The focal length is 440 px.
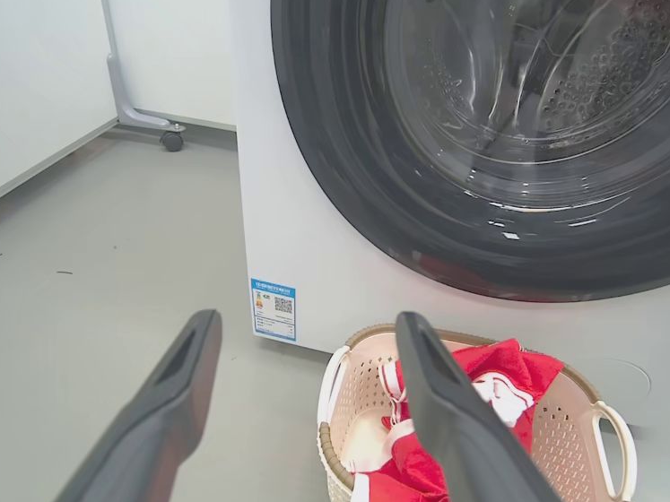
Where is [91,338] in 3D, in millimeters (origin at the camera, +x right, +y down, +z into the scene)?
(-378, 137, 659)

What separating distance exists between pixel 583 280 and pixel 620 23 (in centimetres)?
22.2

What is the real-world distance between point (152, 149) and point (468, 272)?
3.550 feet

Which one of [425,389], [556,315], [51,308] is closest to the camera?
[425,389]

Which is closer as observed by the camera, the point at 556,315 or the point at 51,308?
the point at 556,315

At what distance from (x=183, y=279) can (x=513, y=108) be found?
604 millimetres

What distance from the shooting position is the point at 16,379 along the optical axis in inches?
23.01

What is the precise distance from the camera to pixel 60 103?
3.282 feet

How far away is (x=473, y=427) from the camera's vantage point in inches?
2.69

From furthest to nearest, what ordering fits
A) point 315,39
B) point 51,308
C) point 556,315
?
point 51,308 → point 556,315 → point 315,39

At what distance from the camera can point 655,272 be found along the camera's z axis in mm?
401

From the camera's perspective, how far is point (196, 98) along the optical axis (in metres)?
1.16

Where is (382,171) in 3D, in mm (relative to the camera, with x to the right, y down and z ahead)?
(46, -75, 436)

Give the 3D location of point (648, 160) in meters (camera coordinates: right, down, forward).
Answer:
(0.284, -0.081, 0.409)

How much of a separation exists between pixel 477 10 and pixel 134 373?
0.60 meters

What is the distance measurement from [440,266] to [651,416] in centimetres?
36.9

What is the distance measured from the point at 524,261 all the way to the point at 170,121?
110.2cm

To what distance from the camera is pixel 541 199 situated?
1.468ft

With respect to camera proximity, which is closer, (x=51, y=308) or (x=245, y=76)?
(x=245, y=76)

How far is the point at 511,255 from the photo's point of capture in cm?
43.4

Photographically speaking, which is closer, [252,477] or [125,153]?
[252,477]

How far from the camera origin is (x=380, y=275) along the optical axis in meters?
0.53

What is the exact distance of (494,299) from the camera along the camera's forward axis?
0.51 m
